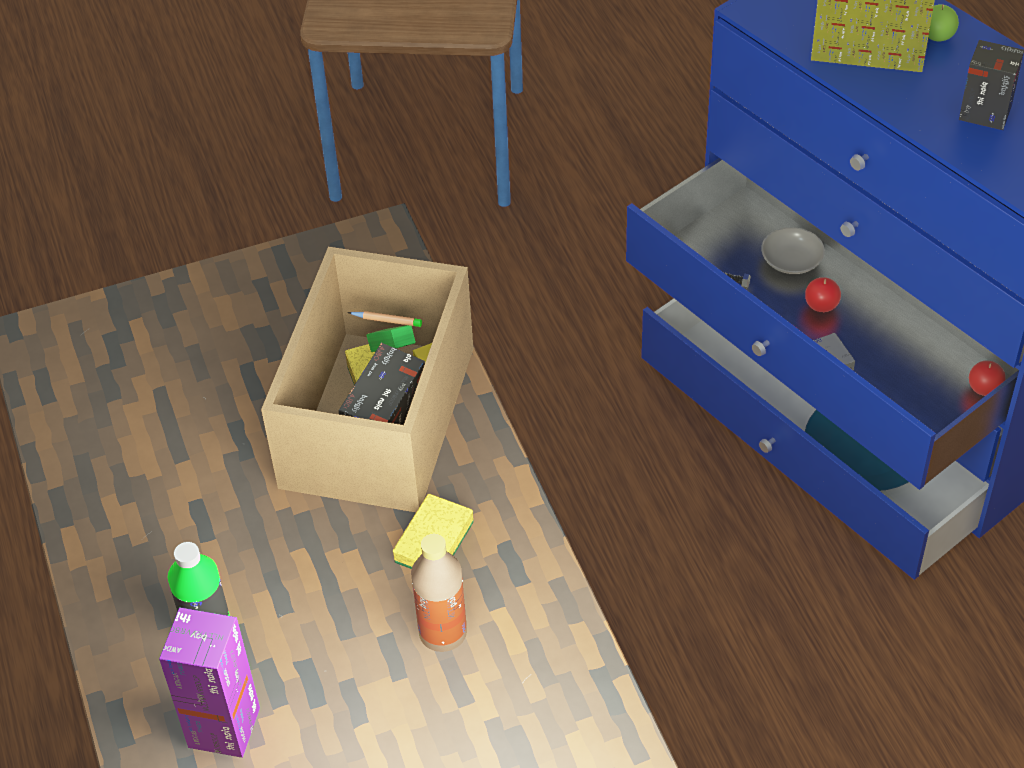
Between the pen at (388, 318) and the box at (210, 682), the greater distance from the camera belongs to the pen.
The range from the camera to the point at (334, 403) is 2.66 m.
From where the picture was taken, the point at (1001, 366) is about 3.40 m away.
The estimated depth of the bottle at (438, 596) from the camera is 2.29 m.
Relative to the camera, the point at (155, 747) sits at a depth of 2.31 m.
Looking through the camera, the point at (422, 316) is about 2.67 m away.
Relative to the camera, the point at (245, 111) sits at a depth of 4.43 m.
